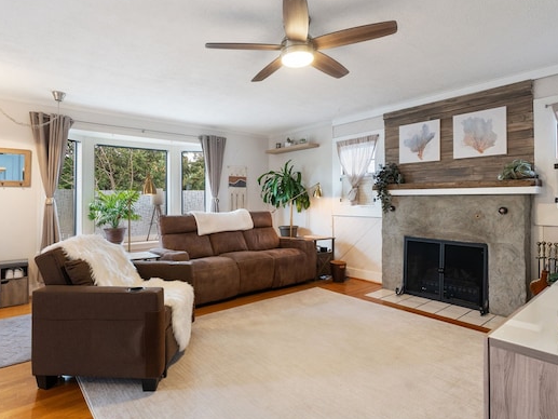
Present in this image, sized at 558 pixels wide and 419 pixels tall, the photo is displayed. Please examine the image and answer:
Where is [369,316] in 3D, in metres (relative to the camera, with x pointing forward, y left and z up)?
(3.38, -0.93, -1.12)

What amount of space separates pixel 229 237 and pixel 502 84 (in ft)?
12.1

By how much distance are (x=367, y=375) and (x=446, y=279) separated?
2.33 m

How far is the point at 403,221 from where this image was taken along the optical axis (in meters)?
4.41

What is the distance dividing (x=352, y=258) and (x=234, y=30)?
3.79m

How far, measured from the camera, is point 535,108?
3507 mm

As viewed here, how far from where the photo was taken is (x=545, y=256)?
3.43m

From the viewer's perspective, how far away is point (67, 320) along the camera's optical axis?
190 centimetres

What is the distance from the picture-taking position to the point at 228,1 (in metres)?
2.07

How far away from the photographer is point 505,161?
3.71 metres

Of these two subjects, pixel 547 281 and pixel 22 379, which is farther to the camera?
pixel 547 281

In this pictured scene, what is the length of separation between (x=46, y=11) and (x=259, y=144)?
14.6 feet

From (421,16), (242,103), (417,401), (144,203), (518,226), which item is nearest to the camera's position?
(417,401)

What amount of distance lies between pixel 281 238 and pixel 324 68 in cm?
294

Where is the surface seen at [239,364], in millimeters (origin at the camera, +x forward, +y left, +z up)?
(2324, 302, -1151)

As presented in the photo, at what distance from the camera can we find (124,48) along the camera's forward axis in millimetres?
2601

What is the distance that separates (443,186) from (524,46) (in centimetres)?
153

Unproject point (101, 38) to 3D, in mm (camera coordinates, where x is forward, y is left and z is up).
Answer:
(2430, 1405, 1353)

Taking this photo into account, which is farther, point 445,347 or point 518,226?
point 518,226

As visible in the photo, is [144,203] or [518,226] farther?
[144,203]

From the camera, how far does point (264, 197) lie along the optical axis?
6103 mm

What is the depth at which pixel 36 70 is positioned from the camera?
9.69 ft

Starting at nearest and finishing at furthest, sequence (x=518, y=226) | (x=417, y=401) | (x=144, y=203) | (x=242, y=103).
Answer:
(x=417, y=401), (x=518, y=226), (x=242, y=103), (x=144, y=203)
